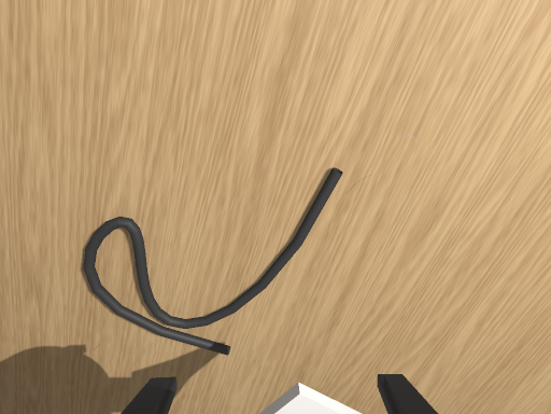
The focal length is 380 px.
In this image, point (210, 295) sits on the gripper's left.
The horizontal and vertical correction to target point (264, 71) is 0.005 m to the left and 0.111 m up.
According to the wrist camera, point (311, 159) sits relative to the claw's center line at 0.071 m up.
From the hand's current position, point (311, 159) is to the right.
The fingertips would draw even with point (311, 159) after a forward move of 0.070 m.
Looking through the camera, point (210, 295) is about 0.225 m away.
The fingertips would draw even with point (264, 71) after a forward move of 0.057 m.
